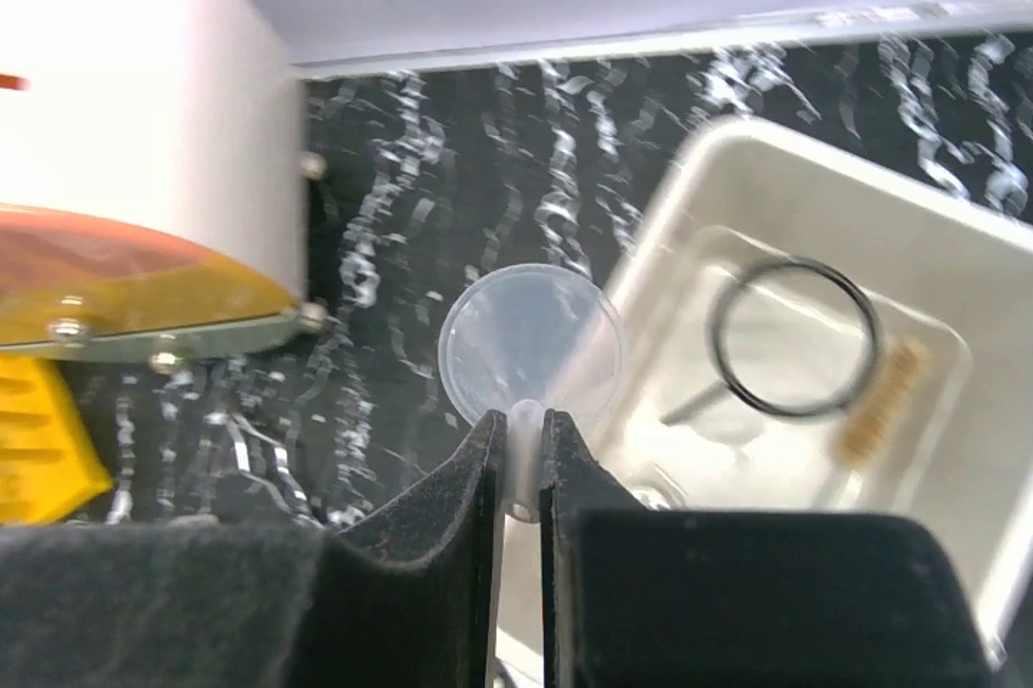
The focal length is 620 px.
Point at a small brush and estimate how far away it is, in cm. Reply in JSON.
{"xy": [875, 414], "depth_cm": 40.6}
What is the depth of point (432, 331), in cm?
46.7
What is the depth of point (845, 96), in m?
0.465
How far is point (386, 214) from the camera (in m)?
0.491
